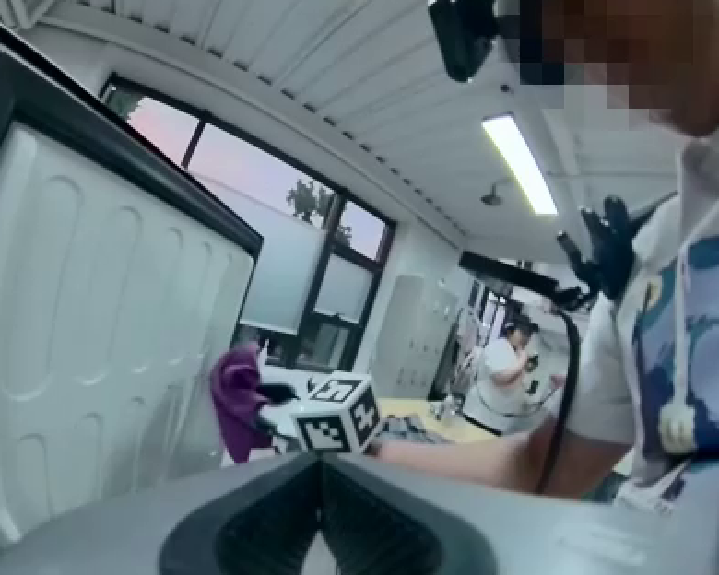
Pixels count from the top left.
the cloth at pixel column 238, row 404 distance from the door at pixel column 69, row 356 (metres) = 0.21
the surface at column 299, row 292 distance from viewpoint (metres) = 2.71
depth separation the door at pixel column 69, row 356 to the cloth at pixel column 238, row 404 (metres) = 0.18
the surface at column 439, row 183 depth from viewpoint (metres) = 2.86
